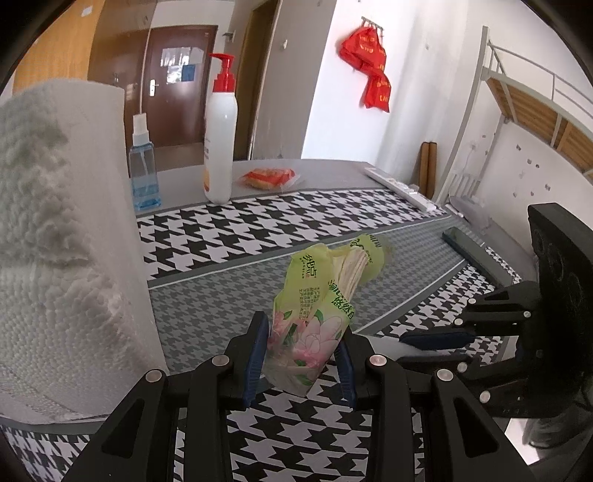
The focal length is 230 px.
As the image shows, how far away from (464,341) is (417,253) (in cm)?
17.5

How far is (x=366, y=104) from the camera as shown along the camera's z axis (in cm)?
121.2

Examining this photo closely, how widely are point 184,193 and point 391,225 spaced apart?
31.6cm

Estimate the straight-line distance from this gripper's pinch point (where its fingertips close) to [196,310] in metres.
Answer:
0.09

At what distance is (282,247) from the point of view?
0.24m

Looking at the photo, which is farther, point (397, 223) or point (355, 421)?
point (397, 223)

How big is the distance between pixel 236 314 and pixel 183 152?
324.6 cm

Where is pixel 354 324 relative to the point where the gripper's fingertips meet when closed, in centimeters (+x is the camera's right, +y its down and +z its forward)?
(4.8, 2.1, 5.2)

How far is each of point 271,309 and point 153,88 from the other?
12.275 ft

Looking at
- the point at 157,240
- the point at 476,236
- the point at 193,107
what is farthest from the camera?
the point at 193,107

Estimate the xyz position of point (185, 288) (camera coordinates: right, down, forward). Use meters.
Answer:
(-0.096, 0.026, 0.177)

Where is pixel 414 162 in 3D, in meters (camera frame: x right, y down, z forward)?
(1.170, -0.966, 1.941)

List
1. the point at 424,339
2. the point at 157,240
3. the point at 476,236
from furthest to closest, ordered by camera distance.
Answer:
the point at 476,236 > the point at 157,240 > the point at 424,339

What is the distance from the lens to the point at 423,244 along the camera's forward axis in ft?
1.01

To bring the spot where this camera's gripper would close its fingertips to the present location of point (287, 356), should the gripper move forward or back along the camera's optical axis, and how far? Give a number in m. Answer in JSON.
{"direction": "back", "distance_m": 0.029}

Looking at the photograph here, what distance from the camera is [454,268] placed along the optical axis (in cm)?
28.0

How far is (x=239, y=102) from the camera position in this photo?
2.10 metres

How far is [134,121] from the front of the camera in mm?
182

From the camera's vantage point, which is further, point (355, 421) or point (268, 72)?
point (268, 72)

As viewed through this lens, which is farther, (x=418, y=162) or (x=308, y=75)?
(x=418, y=162)

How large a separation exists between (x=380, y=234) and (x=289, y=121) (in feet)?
4.53

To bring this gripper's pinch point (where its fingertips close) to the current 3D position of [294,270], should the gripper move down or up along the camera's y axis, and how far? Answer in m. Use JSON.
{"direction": "up", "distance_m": 0.029}

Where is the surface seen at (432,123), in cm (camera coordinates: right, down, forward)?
(133.1, -133.6, 168.9)

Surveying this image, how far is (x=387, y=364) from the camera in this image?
0.242 feet

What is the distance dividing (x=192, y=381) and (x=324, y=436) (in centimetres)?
9.7

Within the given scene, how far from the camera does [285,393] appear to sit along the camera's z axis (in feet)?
0.42

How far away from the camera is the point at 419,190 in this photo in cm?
206.3
